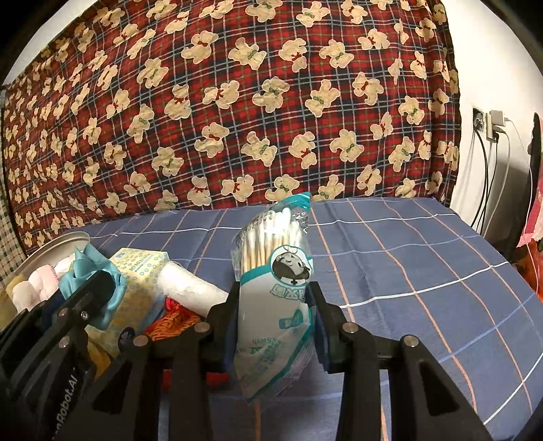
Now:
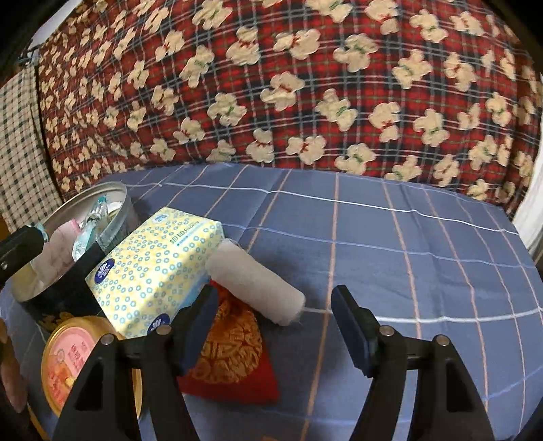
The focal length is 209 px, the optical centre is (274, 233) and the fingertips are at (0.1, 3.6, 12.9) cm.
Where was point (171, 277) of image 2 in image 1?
[132, 295]
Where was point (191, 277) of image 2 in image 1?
[149, 297]
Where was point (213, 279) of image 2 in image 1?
[167, 296]
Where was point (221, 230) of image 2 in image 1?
[168, 258]
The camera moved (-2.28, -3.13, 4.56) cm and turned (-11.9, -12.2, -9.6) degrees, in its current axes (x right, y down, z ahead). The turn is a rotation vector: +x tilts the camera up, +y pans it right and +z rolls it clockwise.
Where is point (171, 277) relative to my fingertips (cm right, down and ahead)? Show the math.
In image 1: (132, 295)
Lens distortion: too large to triangulate
Depth ≈ 14.3 cm
Right of the camera ≈ -7.8 cm
Down from the camera ≈ 3.3 cm
Offset = (right, down, depth) - fingertips = (-7.8, 3.3, 14.3) - (0.1, 3.6, 12.9) = (-7.9, -0.3, 1.4) cm
Would the fingertips close on that exact spot? no
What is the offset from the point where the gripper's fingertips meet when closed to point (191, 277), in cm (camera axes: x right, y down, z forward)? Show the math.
In image 1: (149, 297)
Lens distortion: too large to triangulate
Depth ≈ 16.5 cm
Right of the camera ≈ -7.0 cm
Down from the camera ≈ 3.7 cm
Offset = (right, down, depth) - fingertips = (-7.0, 3.7, 16.5) - (0.1, 3.6, 12.9) = (-7.1, 0.1, 3.6) cm
Would the fingertips close on that exact spot? no
